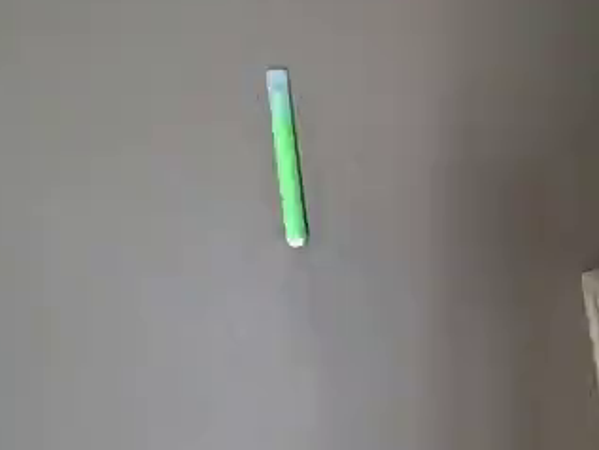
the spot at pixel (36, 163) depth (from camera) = 59.7 centimetres
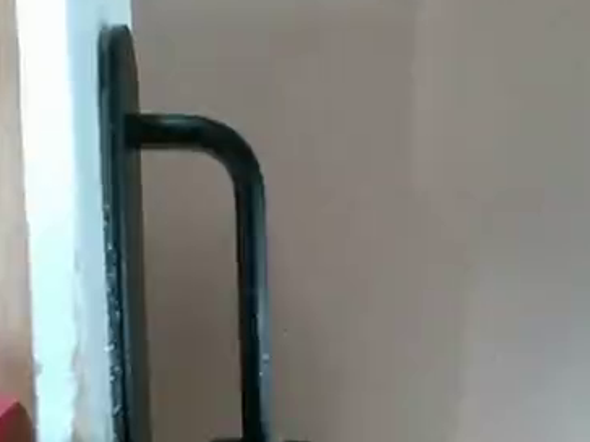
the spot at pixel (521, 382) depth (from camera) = 28.5 centimetres
